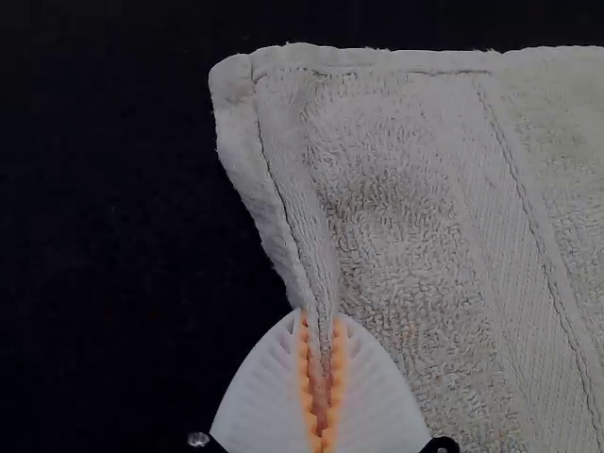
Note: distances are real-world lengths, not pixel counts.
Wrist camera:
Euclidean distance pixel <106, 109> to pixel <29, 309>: 6.0 cm.
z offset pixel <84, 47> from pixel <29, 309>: 3.4 cm.
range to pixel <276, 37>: 14.9 cm.
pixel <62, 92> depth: 13.5 cm.
